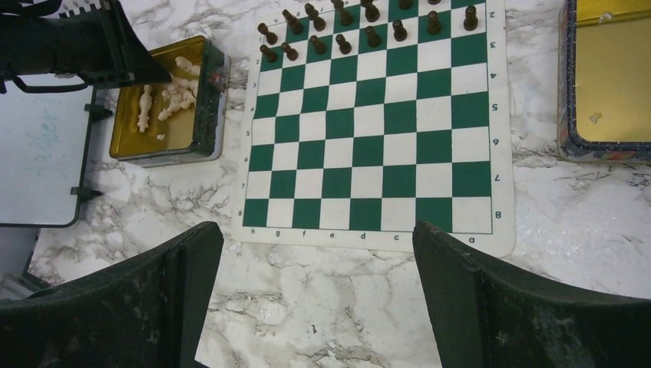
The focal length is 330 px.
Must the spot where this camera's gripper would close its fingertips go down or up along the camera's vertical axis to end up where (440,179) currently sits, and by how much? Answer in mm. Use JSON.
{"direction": "up", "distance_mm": 26}

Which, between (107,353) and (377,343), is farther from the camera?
(377,343)

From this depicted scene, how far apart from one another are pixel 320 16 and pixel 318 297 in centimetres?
36.9

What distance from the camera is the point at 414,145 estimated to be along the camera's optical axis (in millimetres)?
369

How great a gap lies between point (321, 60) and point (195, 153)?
0.210 meters

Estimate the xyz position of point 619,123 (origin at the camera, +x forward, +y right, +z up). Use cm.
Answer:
(29.6, 26.2, 5.7)

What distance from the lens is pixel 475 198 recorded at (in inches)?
13.16

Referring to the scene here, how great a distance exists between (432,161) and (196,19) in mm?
469

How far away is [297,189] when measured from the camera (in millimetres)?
418

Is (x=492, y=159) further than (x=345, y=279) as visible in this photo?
No

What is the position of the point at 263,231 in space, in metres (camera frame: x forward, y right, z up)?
(0.425, -0.081, -0.057)

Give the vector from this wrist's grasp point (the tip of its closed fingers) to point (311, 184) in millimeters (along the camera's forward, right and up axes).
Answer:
(262, -15, 21)

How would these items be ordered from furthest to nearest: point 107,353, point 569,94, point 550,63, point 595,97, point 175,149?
point 175,149
point 550,63
point 595,97
point 569,94
point 107,353

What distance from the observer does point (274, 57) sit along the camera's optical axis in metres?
0.470

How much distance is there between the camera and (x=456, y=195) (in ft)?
1.121

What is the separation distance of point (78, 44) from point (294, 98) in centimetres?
24.7

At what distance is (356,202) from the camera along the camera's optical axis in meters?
0.383

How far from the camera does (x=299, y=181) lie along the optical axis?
419mm

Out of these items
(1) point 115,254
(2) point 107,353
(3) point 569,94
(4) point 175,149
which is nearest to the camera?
(2) point 107,353

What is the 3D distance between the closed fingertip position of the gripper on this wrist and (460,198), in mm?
237

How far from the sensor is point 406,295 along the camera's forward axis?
34.4cm

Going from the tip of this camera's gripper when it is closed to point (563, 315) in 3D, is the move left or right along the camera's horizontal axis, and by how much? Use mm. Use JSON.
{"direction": "right", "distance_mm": 43}

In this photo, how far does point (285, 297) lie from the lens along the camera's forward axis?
1.303 ft

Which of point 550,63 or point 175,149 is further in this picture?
point 175,149

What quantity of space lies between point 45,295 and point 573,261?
360 millimetres

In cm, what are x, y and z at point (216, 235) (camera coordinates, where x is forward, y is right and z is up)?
(14.4, -4.8, -2.2)

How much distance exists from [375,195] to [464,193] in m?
0.093
